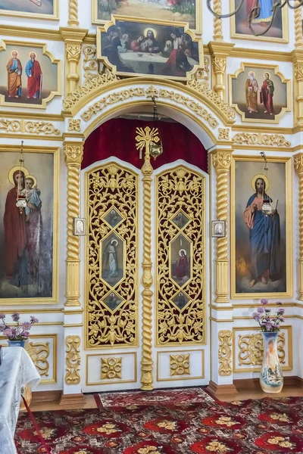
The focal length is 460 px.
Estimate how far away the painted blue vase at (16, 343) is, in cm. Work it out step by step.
Opposite edges: (7, 342), (25, 344)
Real span ≈ 17.4 cm
Apparent span = √((25 − 7)² + (344 − 342)²) = 18 px
Depth = focal length × real span / apparent span = 460 × 17.4 / 18 = 444.7 cm
